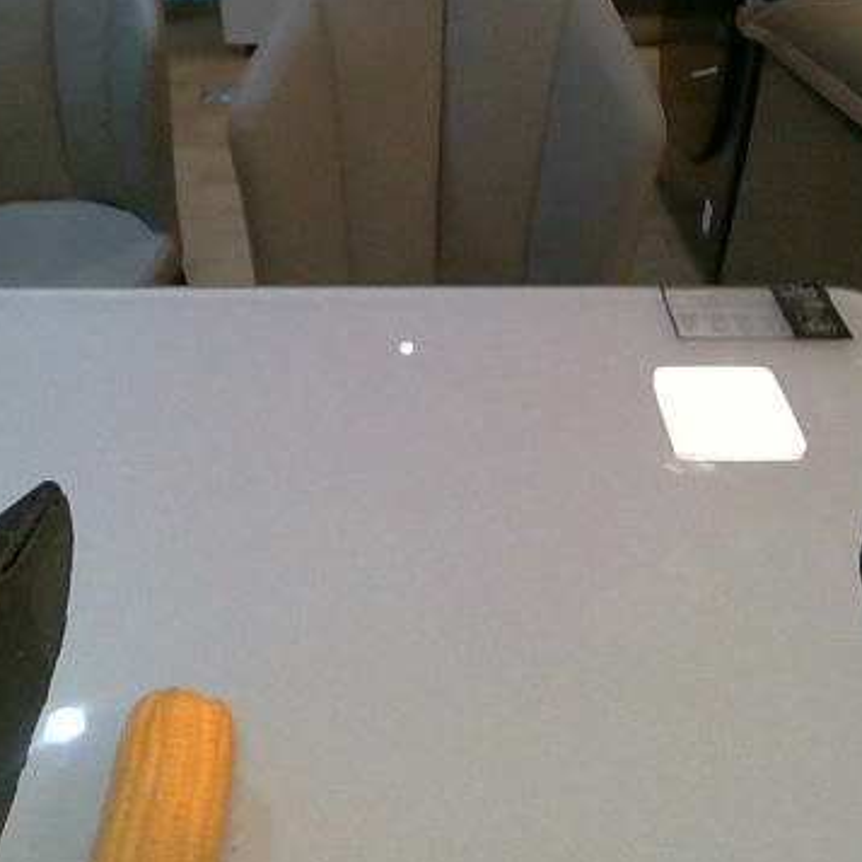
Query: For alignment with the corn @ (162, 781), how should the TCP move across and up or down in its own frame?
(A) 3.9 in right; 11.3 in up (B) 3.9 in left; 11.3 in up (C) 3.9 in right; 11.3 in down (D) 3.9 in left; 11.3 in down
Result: D
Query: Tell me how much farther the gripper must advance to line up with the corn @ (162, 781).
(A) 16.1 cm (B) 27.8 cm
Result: A
